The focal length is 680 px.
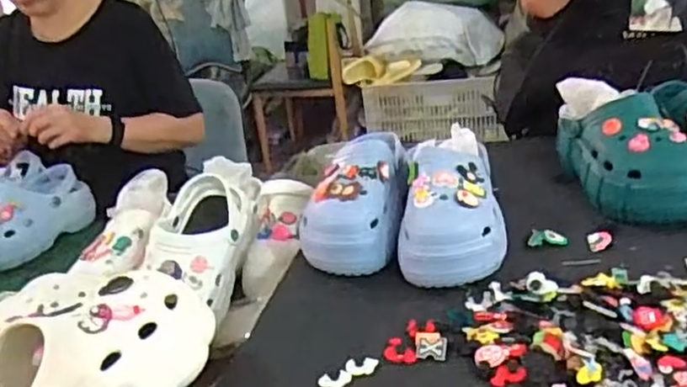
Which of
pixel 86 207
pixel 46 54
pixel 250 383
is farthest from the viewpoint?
pixel 46 54

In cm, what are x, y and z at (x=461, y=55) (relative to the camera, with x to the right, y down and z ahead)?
(47.2, -55.2, 269.4)

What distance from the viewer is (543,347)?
1.942ft

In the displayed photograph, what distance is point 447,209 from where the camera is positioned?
2.294 feet

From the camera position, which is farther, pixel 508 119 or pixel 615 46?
pixel 508 119

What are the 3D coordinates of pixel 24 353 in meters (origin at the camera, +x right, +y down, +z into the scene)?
(-0.256, 0.129, 0.542)

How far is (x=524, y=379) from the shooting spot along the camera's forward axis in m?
0.569

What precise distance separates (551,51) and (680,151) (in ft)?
0.925

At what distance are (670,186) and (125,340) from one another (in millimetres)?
601

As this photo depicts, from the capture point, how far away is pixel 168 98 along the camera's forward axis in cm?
135.5

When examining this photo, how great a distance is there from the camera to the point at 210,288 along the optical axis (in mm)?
823

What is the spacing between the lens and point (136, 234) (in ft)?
3.064

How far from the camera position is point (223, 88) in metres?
1.716

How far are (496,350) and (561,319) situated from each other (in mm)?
72

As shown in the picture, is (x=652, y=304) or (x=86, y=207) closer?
(x=652, y=304)

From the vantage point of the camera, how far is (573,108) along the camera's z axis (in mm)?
896

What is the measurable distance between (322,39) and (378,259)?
2.050 m

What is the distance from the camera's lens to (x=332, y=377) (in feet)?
1.959

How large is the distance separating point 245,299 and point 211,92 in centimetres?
94.3

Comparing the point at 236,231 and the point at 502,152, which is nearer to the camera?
the point at 236,231

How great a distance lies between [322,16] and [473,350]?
2.186 meters

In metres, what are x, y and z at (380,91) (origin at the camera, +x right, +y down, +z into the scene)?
(0.153, -0.428, 2.826)

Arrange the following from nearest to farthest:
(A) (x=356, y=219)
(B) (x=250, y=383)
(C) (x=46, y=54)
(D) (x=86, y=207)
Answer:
(B) (x=250, y=383) → (A) (x=356, y=219) → (D) (x=86, y=207) → (C) (x=46, y=54)
